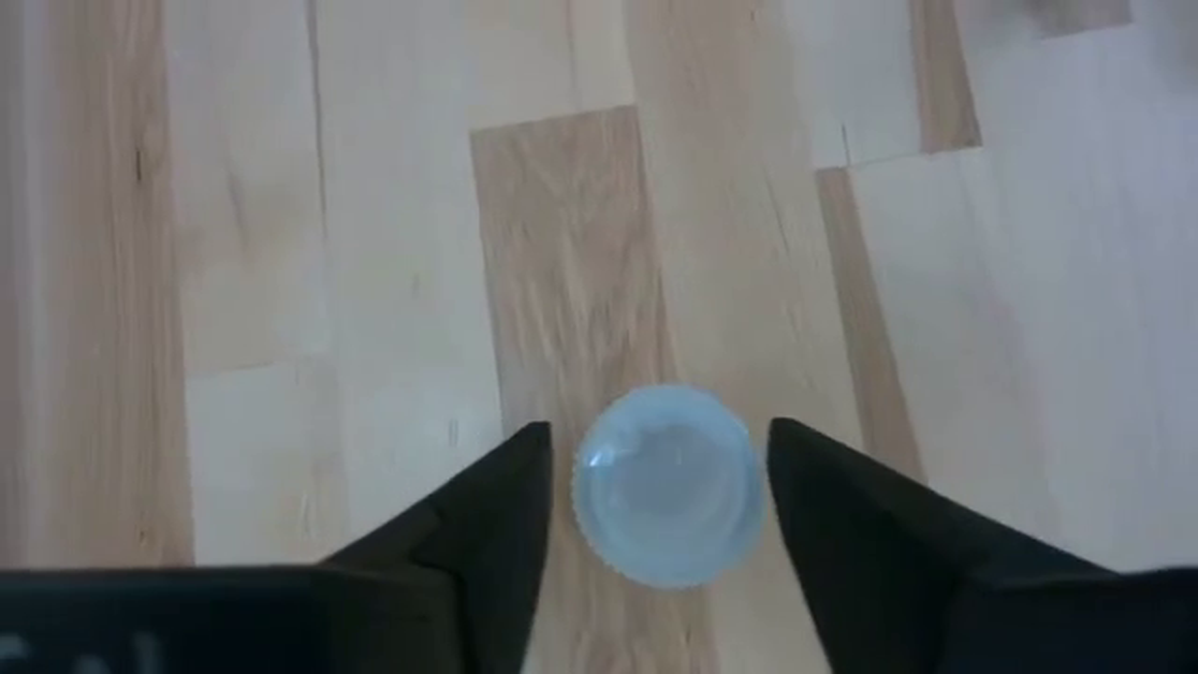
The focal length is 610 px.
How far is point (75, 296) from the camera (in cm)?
17.2
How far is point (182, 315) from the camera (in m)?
0.169
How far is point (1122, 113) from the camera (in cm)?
15.6
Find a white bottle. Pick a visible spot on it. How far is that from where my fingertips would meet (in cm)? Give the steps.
Where the fingertips would meet: at (660, 449), depth ≈ 11.0 cm
White bottle: at (669, 489), depth ≈ 9.5 cm
Ahead = object depth − fingertip depth = 9.5 − 11.0 = -1.5 cm
Right of the fingertips ≈ 0.0 cm
Down from the fingertips ≈ 0.4 cm
Total distance = √(ahead² + right² + down²) = √((-1.5)² + 0.0² + 0.4²) = 1.6 cm
